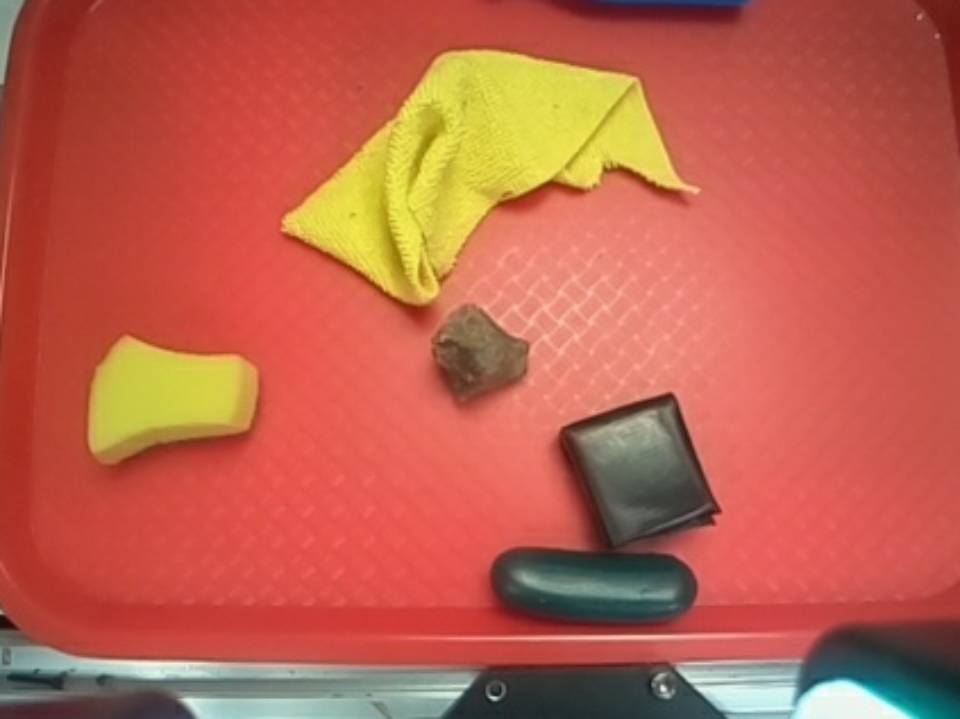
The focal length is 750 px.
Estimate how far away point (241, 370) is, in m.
0.259
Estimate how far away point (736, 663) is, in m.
0.276
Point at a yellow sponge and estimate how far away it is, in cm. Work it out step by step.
Pixel: (171, 395)
Edge pixels: (89, 400), (257, 400)
Size in pixels = 257 − 89 = 168 px
Actual size ≈ 5.9 cm
Distance = focal length × actual size ÷ size in pixels = 750 × 5.9 ÷ 168 = 26.3 cm
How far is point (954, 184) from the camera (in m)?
0.291
